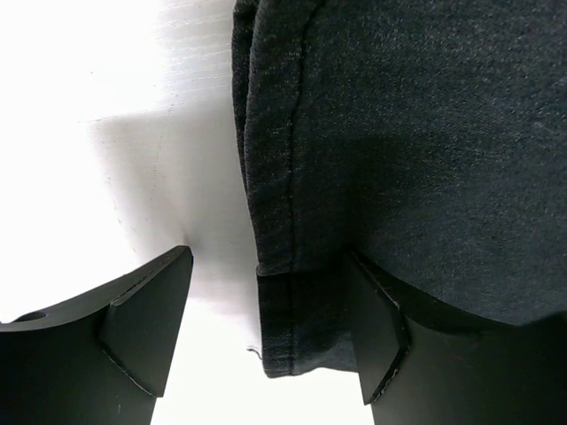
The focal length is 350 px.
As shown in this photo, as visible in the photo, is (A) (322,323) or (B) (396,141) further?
(A) (322,323)

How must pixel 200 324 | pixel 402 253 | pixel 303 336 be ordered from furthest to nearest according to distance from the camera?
pixel 200 324, pixel 303 336, pixel 402 253

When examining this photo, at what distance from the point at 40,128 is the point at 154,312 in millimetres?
70

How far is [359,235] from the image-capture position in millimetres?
128

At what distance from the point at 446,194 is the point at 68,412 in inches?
4.67

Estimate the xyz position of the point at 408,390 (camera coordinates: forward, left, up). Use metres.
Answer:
(0.071, -0.027, -0.036)

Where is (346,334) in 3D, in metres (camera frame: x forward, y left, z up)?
(0.160, -0.032, -0.055)

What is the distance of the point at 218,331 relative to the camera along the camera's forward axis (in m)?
0.197

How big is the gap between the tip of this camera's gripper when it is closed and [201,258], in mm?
28

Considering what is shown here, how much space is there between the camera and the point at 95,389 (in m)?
0.075

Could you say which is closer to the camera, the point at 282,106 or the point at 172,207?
the point at 282,106

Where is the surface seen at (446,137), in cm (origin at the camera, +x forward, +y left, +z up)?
(10.3, -5.1, 2.3)

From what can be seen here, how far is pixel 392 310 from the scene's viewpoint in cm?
8.1

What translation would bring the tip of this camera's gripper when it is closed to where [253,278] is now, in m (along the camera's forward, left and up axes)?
(0.012, 0.005, -0.012)

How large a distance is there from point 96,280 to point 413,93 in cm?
15.9

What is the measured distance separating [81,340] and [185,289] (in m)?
0.072

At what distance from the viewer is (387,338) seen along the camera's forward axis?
0.084 metres

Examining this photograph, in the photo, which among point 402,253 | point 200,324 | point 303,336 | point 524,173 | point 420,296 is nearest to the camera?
point 420,296

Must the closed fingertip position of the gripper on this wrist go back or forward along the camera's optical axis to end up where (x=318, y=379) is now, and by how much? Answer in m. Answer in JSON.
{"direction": "forward", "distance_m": 0.086}

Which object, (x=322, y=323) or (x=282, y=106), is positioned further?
(x=322, y=323)

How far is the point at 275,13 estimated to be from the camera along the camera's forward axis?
81mm

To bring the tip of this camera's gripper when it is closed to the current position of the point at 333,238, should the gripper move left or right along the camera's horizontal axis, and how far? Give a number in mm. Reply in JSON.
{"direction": "right", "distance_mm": 26}

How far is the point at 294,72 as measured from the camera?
0.090 metres

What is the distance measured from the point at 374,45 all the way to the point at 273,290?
0.311 ft

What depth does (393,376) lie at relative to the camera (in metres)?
0.080

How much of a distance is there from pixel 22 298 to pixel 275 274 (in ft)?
0.476

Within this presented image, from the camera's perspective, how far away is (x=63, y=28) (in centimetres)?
9.0
